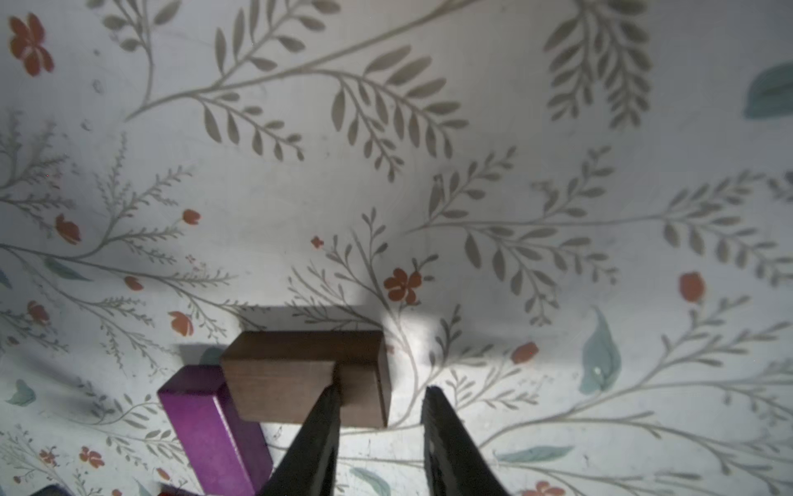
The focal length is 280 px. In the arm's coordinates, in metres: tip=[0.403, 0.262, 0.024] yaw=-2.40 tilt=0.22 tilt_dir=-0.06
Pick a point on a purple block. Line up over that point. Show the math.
Purple block: pixel (224, 445)
Going straight down, the gripper lands at: (387, 400)
Error right in the picture ≈ -0.068 m
Error up in the picture ≈ -0.033 m
Picture right, in the arm's axes = (cos(yaw), sin(yaw)) = (cos(-2.40), sin(-2.40)) = (-0.737, -0.675)
Picture up, in the arm's axes = (-sin(yaw), cos(yaw)) = (0.675, -0.737)
Move = error right × picture right + error up × picture up = -0.068 × (-0.737, -0.675) + (-0.033) × (0.675, -0.737) = (0.028, 0.070) m
Goal = tip + move = (0.403, 0.262) + (0.028, 0.070) = (0.431, 0.332) m
Distance to move = √(0.028² + 0.070²) = 0.075 m
Lined up before the move (within 0.02 m)? 0.075 ≥ 0.02, so no
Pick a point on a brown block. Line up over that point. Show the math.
Brown block: pixel (279, 366)
Going straight down, the gripper lands at: (387, 400)
Error right in the picture ≈ -0.038 m
Error up in the picture ≈ 0.010 m
Picture right, in the arm's axes = (cos(yaw), sin(yaw)) = (cos(-2.40), sin(-2.40)) = (-0.737, -0.675)
Picture up, in the arm's axes = (-sin(yaw), cos(yaw)) = (0.675, -0.737)
Move = error right × picture right + error up × picture up = -0.038 × (-0.737, -0.675) + 0.010 × (0.675, -0.737) = (0.035, 0.018) m
Goal = tip + move = (0.403, 0.262) + (0.035, 0.018) = (0.438, 0.280) m
Distance to move = √(0.035² + 0.018²) = 0.039 m
Lined up before the move (within 0.02 m)? 0.039 ≥ 0.02, so no
